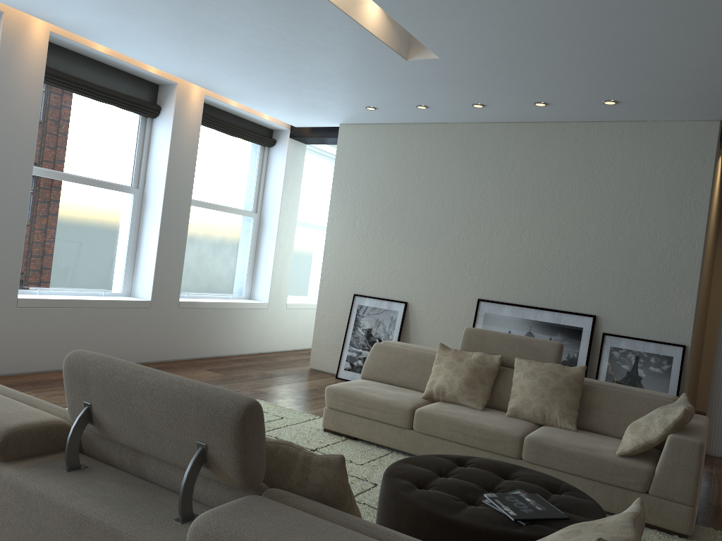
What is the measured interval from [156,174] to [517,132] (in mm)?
3837

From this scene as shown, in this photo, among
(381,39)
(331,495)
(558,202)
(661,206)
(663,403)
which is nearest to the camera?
(331,495)

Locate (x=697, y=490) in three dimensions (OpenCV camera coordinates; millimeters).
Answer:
(1901, 1244, 3531)

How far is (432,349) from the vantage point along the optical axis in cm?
533

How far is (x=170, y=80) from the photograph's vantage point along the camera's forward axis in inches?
258

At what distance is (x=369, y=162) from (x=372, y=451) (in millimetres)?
3826

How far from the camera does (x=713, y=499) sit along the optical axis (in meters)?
4.43

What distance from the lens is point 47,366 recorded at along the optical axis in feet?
18.8

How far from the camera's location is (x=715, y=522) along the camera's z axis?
13.0 ft

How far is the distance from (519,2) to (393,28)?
1.28 meters

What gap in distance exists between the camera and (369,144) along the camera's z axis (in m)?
7.34

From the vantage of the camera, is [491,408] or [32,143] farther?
[32,143]

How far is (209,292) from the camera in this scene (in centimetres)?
785

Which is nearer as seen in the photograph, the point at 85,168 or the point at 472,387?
the point at 472,387

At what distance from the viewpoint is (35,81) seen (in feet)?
17.5

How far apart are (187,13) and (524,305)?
4051 millimetres

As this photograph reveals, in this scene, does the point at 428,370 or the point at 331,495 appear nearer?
the point at 331,495

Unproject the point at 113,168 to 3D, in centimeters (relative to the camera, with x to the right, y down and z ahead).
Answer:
(-258, -106, 650)

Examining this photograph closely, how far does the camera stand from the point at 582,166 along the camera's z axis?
6083 mm

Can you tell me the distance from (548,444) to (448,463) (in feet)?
3.27

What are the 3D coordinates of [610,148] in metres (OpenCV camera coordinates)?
(2.38, -1.16, 5.96)

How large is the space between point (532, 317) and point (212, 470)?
195 inches

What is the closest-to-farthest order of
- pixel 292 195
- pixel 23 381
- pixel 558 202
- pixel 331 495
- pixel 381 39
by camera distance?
pixel 331 495
pixel 381 39
pixel 23 381
pixel 558 202
pixel 292 195
